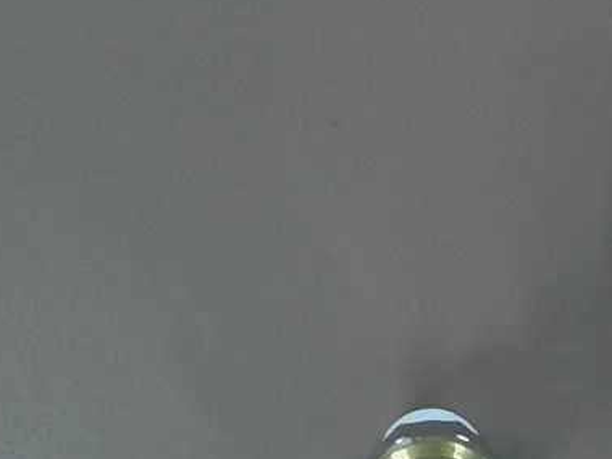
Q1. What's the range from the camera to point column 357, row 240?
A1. About 30.9 cm.

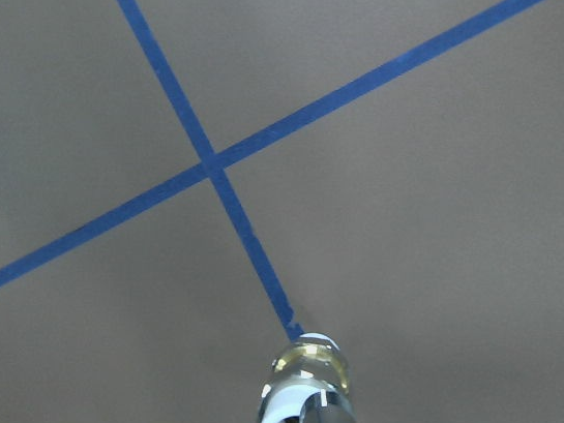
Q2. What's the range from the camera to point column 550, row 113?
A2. About 26.3 cm.

